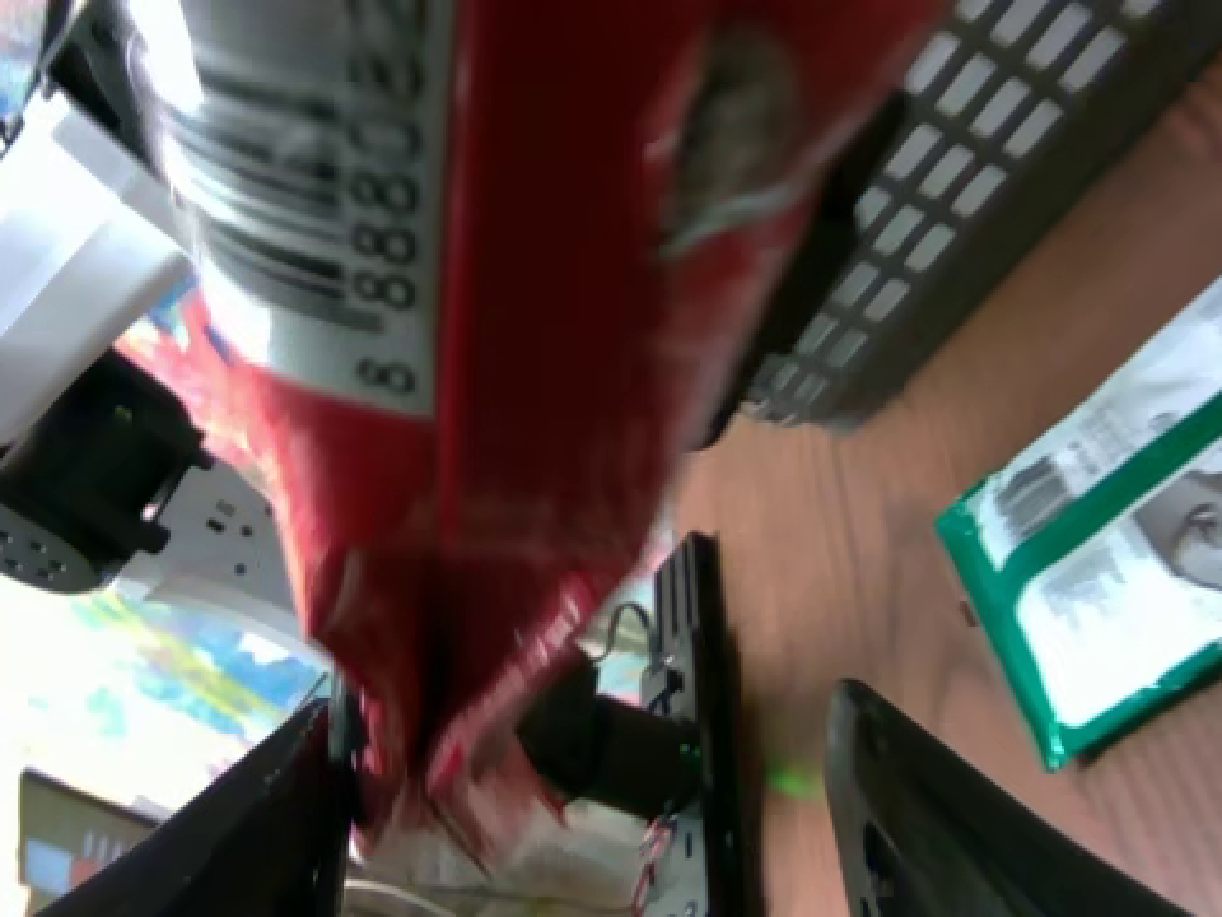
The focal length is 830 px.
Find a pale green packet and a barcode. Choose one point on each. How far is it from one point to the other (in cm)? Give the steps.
Pale green packet: pixel (1179, 520), depth ≈ 28.4 cm
Barcode: pixel (1032, 495), depth ≈ 35.7 cm
Difference across the image ≈ 1.2 cm
Depth difference = 35.7 − 28.4 = 7.3 cm
Total distance = √(difference across the image² + depth difference²) = √(1.2² + 7.3²) = 7.4 cm
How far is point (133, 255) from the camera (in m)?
0.230
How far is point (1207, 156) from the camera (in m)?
0.365
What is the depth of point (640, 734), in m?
0.494
